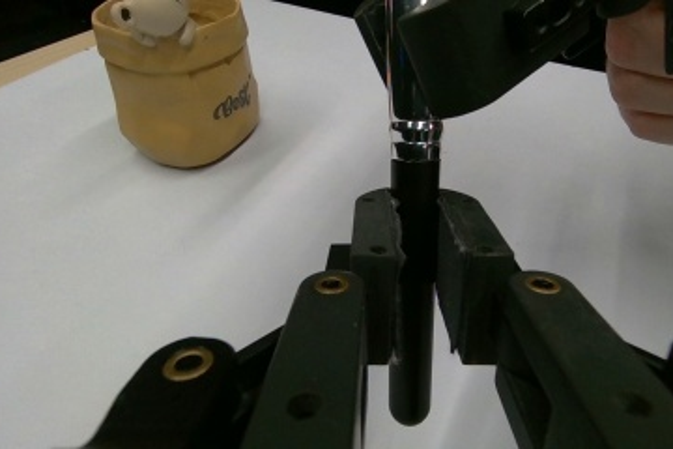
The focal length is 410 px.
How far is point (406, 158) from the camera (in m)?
0.088
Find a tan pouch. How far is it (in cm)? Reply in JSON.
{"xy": [182, 88], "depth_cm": 21.0}
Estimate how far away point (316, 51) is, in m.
0.366
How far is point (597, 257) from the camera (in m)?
0.215
